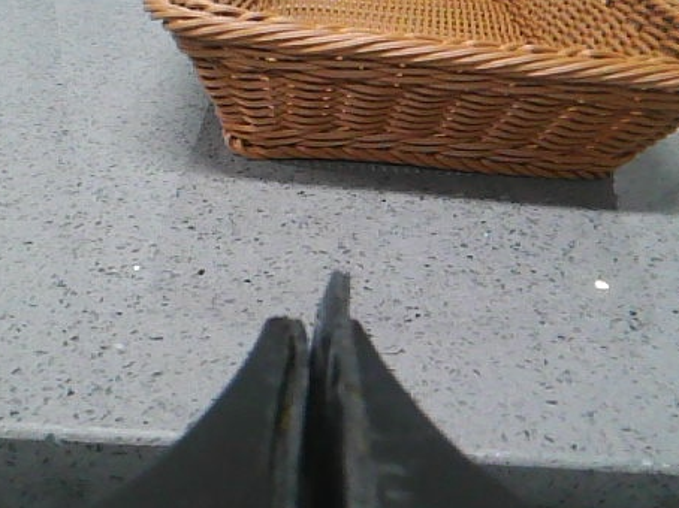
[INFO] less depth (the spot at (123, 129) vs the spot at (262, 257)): the spot at (262, 257)
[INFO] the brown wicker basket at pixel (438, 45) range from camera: 25.7 cm
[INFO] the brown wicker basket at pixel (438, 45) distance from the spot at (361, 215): 7.0 cm
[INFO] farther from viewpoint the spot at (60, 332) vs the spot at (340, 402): the spot at (60, 332)
